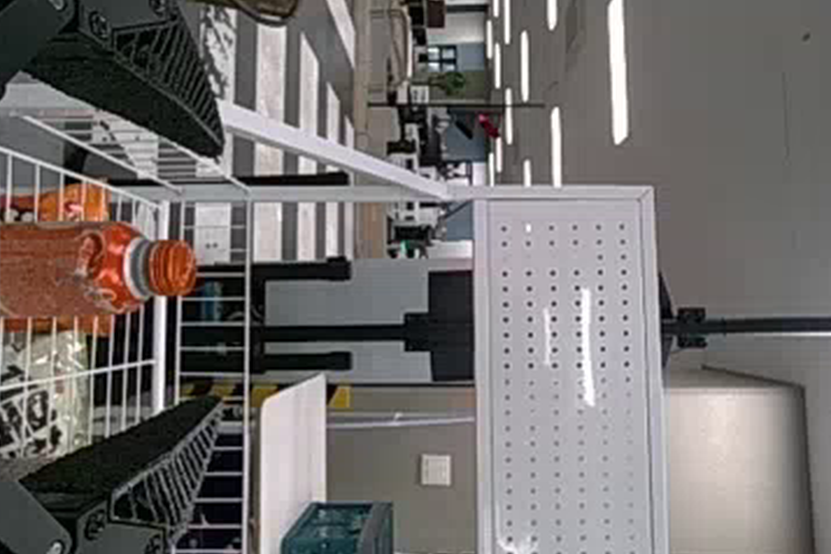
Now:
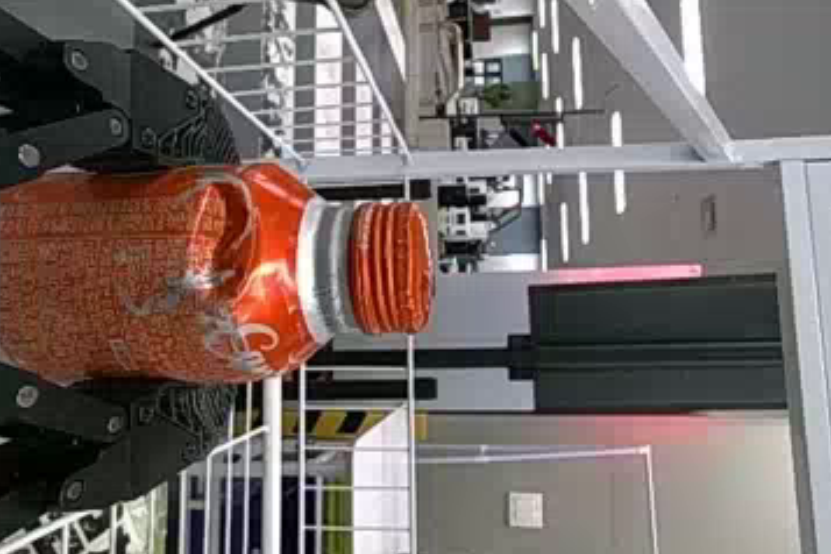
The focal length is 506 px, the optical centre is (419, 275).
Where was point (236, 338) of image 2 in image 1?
[97, 294]
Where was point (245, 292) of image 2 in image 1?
[101, 276]
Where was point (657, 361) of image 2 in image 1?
hidden
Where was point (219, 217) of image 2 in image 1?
[91, 247]
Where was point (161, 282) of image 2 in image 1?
[66, 272]
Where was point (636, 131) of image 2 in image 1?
[571, 127]
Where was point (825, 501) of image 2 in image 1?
[483, 401]
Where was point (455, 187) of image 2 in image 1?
hidden
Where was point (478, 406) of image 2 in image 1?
[396, 378]
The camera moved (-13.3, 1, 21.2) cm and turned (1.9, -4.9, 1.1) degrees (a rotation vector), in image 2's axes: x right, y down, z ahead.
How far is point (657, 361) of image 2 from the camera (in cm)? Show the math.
Match in image 1: hidden, so can't triangulate
Estimated depth ≈ 117.9 cm
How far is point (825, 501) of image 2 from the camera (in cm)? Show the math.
Match in image 1: (483, 401)
Lens distortion: small
Without the rotation = (483, 401) rotated by (-1.9, 4.9, -1.1) degrees = (531, 419)
Shift in x = 531 - 825 = -294 px
Pixels from centre = 531 - 419 = 112 px
Depth = (focal length * move right - pixels from centre * move ahead) / shift = (506 * (-13.3) - 112 * 21.2) / (-294) = (-6729.8 - 2374.4) / (-294) = -9104.2 / (-294) = 31.0 cm
